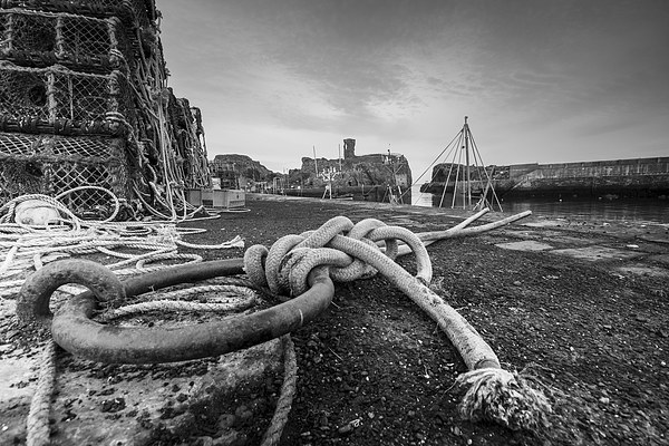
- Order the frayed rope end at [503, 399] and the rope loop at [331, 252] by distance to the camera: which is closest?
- The frayed rope end.
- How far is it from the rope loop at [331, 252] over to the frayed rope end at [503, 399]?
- 283 millimetres.
